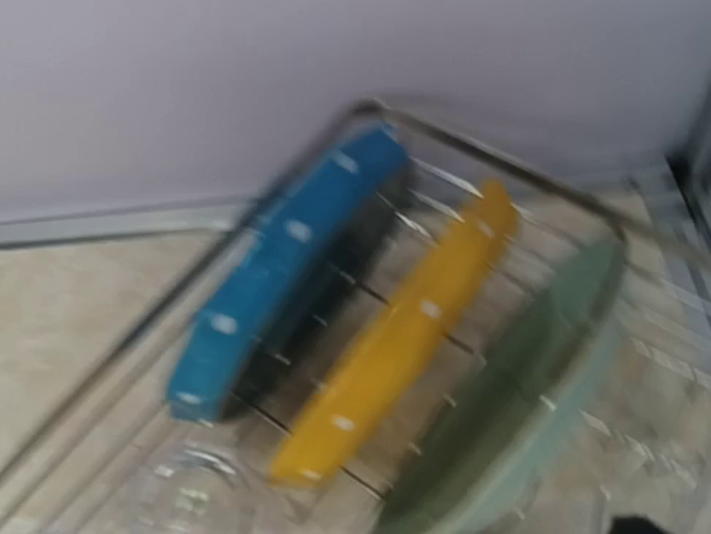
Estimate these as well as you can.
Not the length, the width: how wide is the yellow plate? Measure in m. 0.027 m
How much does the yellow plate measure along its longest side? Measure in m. 0.165 m
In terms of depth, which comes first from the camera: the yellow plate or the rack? The yellow plate
